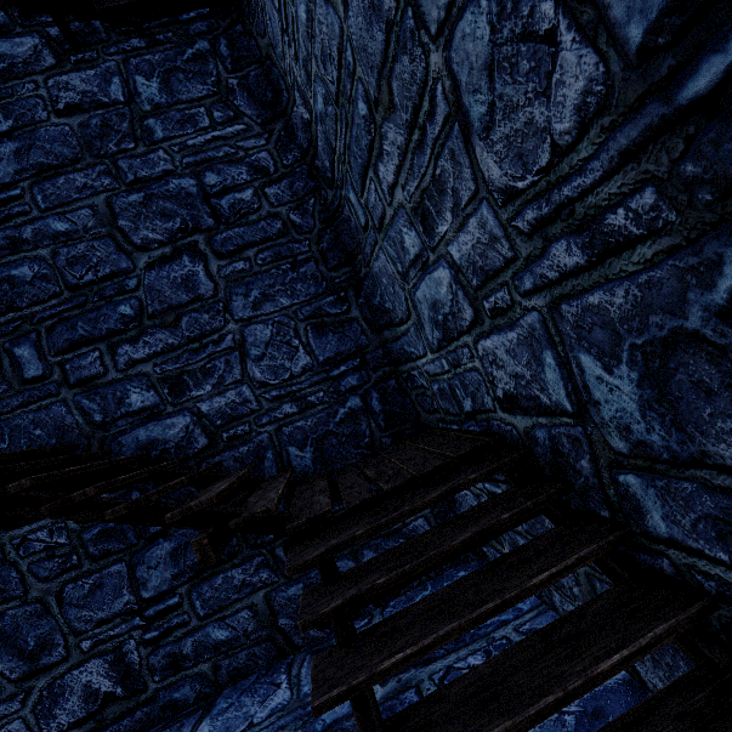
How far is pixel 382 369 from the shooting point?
16.0 feet

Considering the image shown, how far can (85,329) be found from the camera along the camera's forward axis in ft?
15.0

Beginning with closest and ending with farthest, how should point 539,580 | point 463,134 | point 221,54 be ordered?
1. point 539,580
2. point 463,134
3. point 221,54

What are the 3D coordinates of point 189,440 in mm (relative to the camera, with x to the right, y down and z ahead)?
(-2054, 868, 4553)

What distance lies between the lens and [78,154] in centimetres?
481

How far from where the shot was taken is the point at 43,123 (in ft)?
15.8

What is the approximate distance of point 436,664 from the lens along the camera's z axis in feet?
10.9

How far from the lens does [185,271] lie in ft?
15.7

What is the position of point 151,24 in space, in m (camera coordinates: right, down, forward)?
(-2.79, -4.43, 5.13)

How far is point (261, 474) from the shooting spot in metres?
4.60

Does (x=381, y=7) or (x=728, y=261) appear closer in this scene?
(x=728, y=261)

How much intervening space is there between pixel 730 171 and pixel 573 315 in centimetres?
78

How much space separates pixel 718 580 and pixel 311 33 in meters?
4.62

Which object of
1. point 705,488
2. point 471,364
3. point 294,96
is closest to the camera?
point 705,488

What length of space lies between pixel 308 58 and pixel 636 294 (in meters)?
3.87

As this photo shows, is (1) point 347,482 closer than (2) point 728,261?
No

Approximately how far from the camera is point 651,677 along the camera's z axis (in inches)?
90.0

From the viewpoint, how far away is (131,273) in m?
4.71

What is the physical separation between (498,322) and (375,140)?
1.78m

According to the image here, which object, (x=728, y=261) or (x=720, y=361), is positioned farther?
(x=720, y=361)

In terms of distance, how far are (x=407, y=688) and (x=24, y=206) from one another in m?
6.49

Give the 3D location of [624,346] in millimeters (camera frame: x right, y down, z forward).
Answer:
(1031, -77, 1537)

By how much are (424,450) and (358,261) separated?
2.49 m
